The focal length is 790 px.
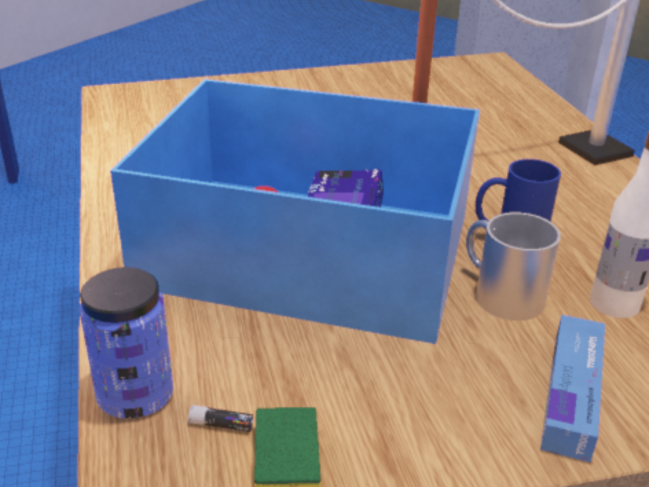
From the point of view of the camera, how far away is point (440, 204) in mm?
1173

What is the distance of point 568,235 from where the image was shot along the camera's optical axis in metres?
1.14

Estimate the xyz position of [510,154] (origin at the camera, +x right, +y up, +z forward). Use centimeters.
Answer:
(31.3, 14.9, 135.6)

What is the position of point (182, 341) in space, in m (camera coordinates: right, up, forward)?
(-0.168, -0.116, 0.927)

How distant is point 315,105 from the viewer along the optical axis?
44.86 inches

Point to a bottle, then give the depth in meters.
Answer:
(635, 231), 0.923 meters

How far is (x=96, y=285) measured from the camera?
776 millimetres

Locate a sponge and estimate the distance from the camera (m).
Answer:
[286, 453], 0.753 m

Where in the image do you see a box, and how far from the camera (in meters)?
(575, 390), 0.825 meters

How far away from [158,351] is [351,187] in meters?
0.39

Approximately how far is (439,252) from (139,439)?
0.37m

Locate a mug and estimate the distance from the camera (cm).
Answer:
[512, 268], 94.0 cm

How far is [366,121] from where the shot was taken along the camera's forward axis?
113.3 cm

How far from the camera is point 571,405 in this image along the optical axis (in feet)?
2.65

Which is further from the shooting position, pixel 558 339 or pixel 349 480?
pixel 558 339

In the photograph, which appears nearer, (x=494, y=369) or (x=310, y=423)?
(x=310, y=423)

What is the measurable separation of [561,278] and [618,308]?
0.09 metres

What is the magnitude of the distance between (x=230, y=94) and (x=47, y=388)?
42.04 inches

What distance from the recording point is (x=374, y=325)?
3.099ft

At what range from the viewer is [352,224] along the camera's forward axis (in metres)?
0.88
